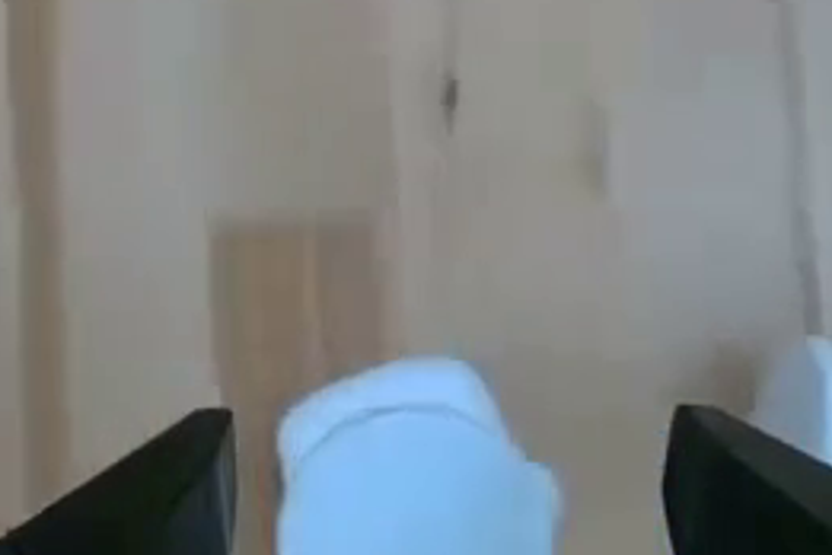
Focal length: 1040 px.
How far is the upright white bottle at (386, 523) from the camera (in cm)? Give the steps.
Actual span ~ 3.9 cm
Opposite edges: (278, 523), (556, 523)
Span in the image = 556 - 278 = 278 px
Depth = focal length * actual span / span in the image = 1040 * 3.9 / 278 = 14.6 cm
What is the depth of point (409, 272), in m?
0.230
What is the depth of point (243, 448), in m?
0.229
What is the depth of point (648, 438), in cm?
22.6
